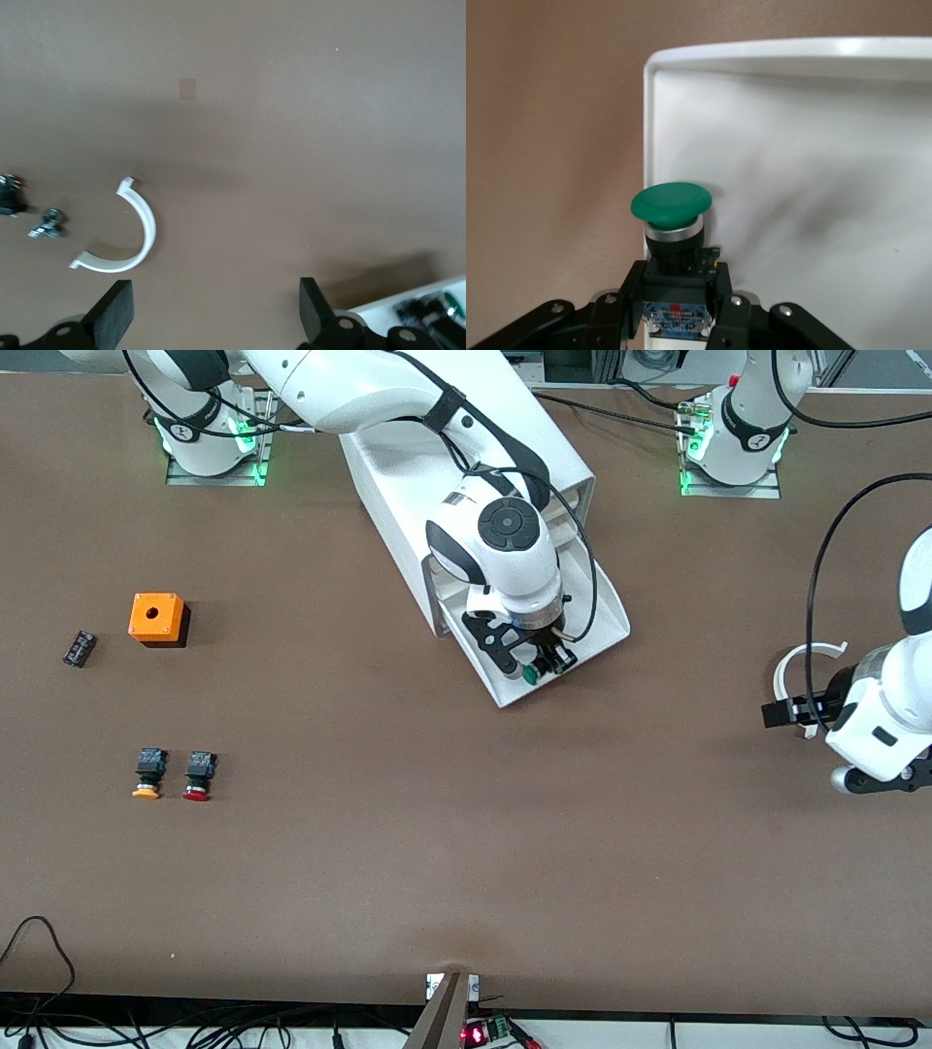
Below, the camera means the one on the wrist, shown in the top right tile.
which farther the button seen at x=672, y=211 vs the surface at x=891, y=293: the surface at x=891, y=293
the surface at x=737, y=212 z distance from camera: 6.5 inches
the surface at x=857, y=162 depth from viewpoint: 5.7 inches
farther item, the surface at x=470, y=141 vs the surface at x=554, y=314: the surface at x=470, y=141
